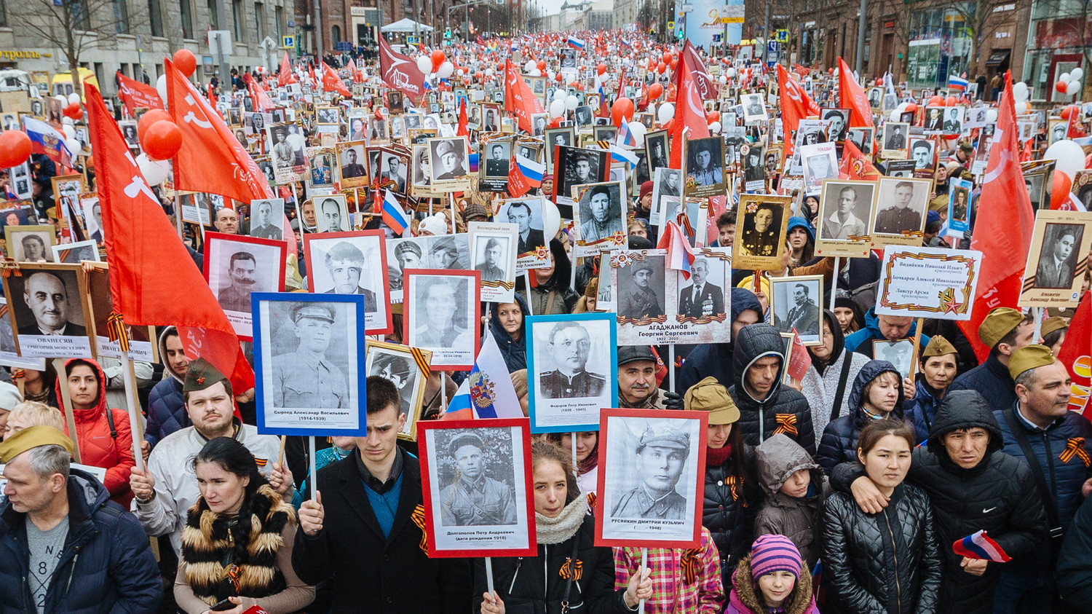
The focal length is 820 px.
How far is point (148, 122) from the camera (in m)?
7.24
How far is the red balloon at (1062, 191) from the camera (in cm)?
780.5
